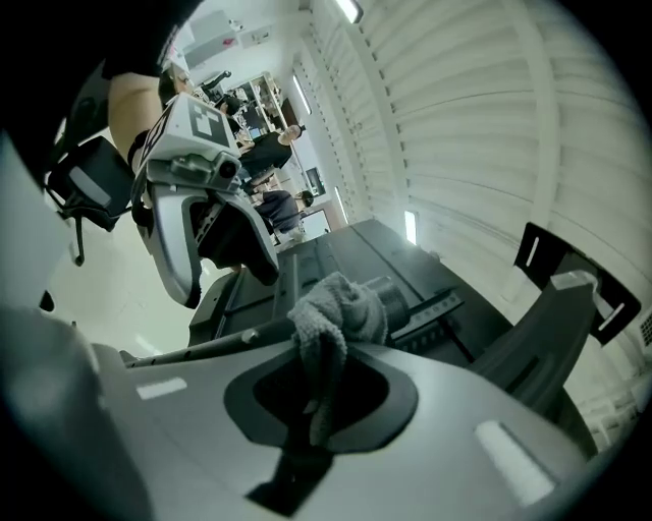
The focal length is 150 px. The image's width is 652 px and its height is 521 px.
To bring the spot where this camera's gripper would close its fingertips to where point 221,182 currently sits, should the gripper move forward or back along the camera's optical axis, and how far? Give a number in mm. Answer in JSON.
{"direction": "forward", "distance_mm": 23}

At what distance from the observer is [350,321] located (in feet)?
0.334

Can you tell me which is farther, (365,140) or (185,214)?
(365,140)

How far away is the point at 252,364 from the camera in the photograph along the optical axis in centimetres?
6.0

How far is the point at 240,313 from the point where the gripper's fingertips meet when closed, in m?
0.357

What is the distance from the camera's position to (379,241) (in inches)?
17.38

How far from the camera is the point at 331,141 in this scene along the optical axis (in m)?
3.975

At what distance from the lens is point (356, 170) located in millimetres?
3212

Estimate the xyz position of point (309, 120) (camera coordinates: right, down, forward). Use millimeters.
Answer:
(-508, -4159, 3643)

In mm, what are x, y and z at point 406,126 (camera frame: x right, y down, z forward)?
(969, -1603, 1375)

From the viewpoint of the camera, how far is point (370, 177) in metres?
2.949

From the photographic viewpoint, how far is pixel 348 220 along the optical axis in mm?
4885

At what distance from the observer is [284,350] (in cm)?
7.8

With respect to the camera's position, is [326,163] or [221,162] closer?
[221,162]

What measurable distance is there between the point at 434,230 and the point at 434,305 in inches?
83.62

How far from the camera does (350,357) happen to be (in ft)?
0.256

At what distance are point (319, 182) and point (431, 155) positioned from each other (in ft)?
12.962

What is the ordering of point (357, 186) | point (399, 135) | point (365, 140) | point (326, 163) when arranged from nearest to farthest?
point (399, 135), point (365, 140), point (357, 186), point (326, 163)

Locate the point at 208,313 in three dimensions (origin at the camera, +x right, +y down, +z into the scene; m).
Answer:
(-0.334, 0.154, 0.361)

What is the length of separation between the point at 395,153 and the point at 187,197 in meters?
2.379

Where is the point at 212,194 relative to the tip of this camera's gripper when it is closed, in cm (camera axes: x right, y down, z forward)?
(-10.9, -11.9, 2.2)

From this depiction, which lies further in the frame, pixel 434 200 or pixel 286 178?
pixel 286 178

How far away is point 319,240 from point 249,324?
357mm

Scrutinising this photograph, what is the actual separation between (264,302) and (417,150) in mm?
2170

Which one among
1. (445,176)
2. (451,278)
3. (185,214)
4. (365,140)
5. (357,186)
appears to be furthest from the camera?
(357,186)

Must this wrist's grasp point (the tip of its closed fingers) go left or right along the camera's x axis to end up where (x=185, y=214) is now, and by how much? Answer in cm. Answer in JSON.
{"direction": "left", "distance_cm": 9.6}

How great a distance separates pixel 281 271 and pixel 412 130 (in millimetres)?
2157
